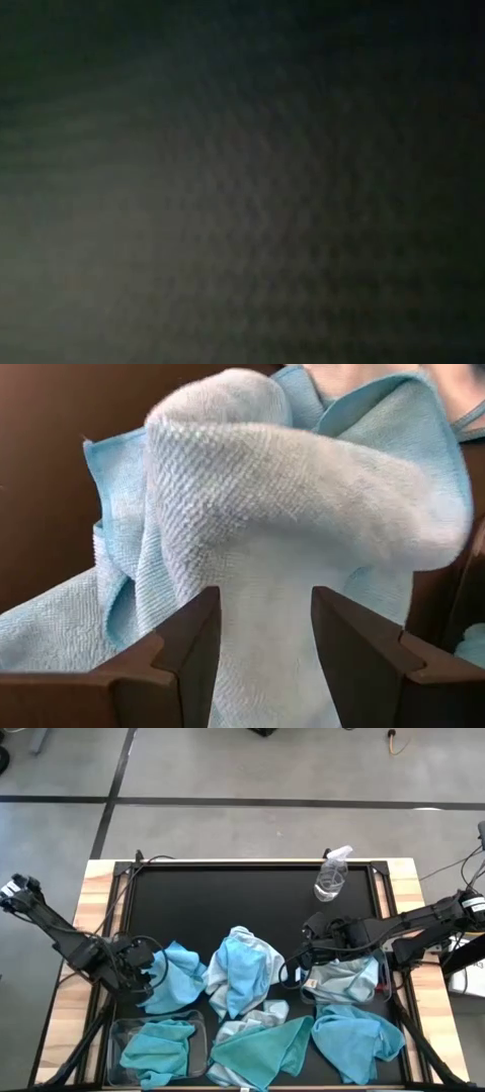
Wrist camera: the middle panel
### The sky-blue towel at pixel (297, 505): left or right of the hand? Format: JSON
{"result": "right"}

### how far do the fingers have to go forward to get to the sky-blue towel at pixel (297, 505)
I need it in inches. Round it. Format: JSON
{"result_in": 1}

